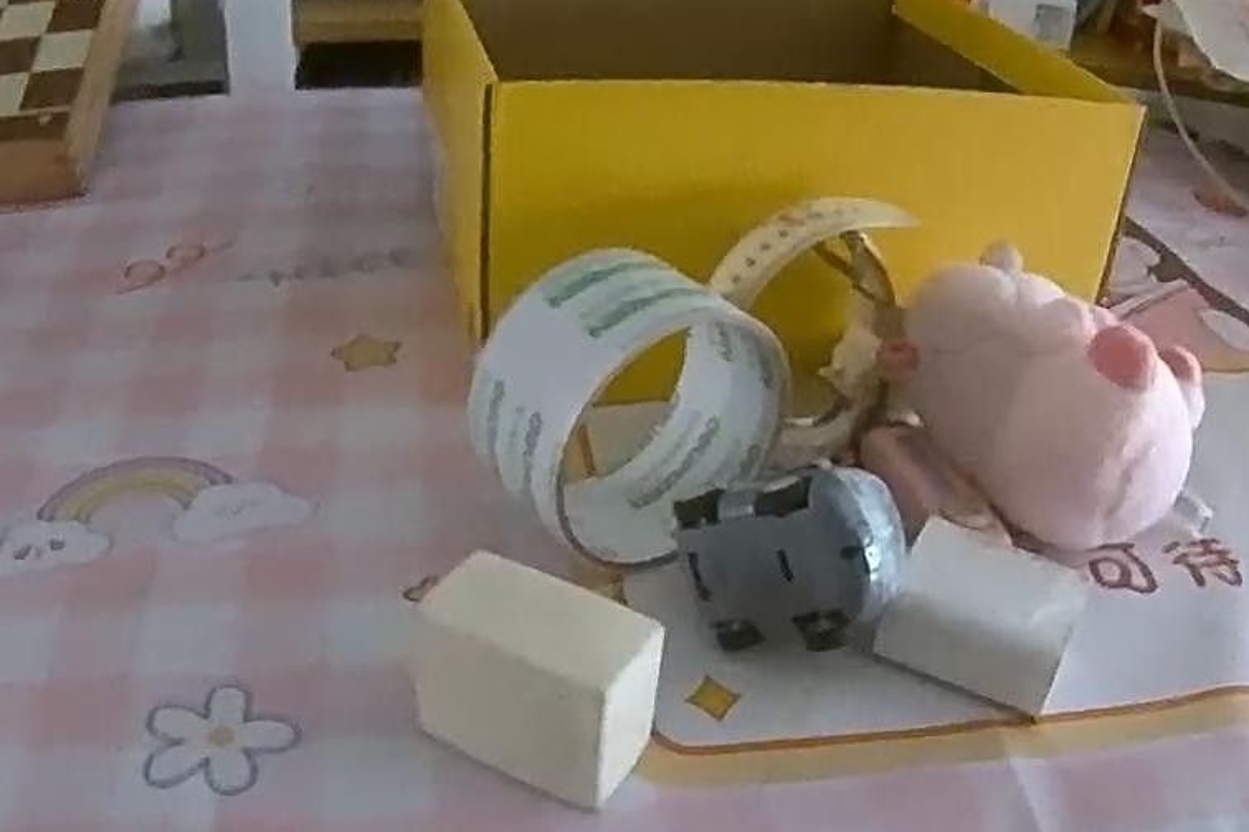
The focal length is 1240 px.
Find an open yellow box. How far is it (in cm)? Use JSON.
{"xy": [795, 162], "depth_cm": 38.2}
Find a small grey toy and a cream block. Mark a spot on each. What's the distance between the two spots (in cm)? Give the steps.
Small grey toy: pixel (790, 558), depth ≈ 30.8 cm
Cream block: pixel (542, 674), depth ≈ 27.2 cm
Gap across the image ≈ 6.6 cm
Depth gap = 30.8 - 27.2 = 3.6 cm
Straight-line distance = √(gap across the image² + depth gap²) = √(6.6² + 3.6²) = 7.5 cm
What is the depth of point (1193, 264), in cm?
58.3
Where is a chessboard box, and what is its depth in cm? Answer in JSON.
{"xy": [4, 32], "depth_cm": 56.7}
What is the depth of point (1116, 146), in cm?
40.0
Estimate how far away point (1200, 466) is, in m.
0.43
